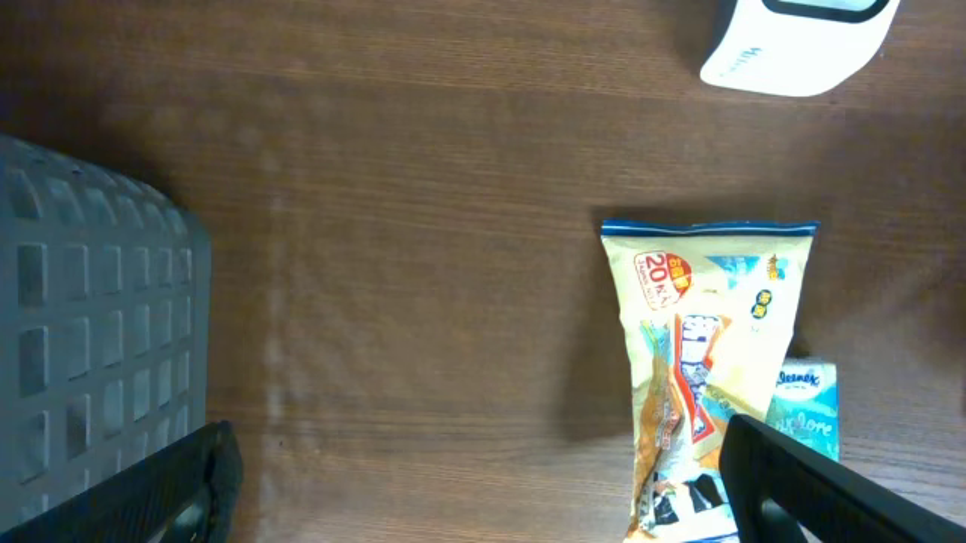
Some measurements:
> If we only count the gripper's forward direction, how far is the yellow snack bag at (705, 276) from the fingertips? In cm, please. No need to be exact. Tell me briefly.
About 22 cm along the axis.
> Is the yellow snack bag at (705, 276) leftwards compared to the claw? Answer yes or no.
no
